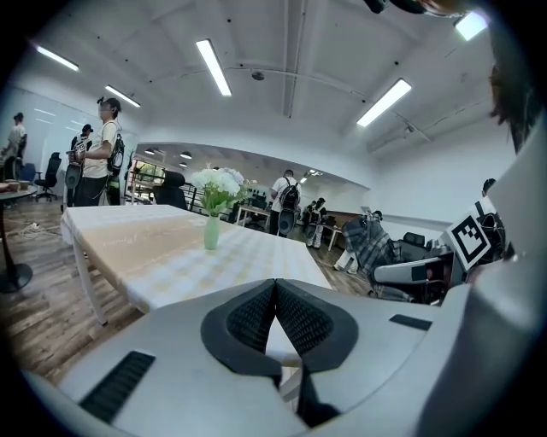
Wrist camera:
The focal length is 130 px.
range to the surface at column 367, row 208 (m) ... 3.74
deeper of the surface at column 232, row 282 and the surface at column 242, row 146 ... surface at column 242, row 146
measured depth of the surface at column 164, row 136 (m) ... 3.38
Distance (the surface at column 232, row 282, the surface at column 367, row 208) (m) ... 4.70
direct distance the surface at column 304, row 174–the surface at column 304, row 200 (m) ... 1.18
